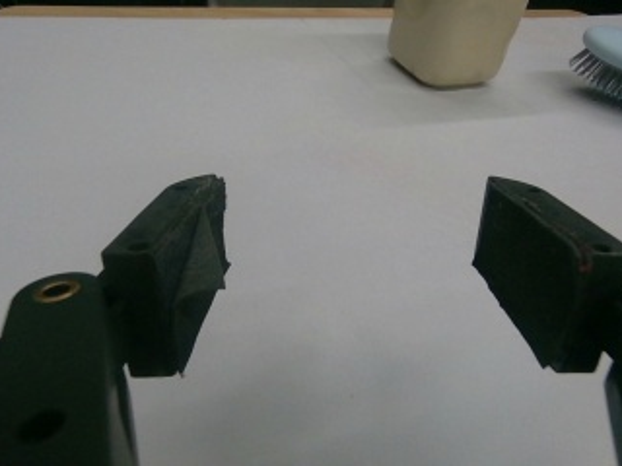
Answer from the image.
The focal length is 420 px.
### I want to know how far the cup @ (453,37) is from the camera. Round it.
Relative to the camera, the cup @ (453,37) sits at a depth of 0.31 metres.

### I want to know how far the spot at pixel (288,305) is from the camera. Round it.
Relative to the camera, the spot at pixel (288,305) sits at a depth of 0.17 metres.

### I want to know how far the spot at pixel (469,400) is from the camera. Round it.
Relative to the camera, the spot at pixel (469,400) sits at a depth of 0.15 metres.

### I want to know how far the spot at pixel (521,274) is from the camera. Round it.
Relative to the camera, the spot at pixel (521,274) sits at a depth of 0.09 metres.

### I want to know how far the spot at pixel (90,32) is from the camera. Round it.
Relative to the camera, the spot at pixel (90,32) sits at a depth of 0.36 metres.

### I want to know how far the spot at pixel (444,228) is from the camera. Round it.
Relative to the camera, the spot at pixel (444,228) sits at a depth of 0.22 metres.

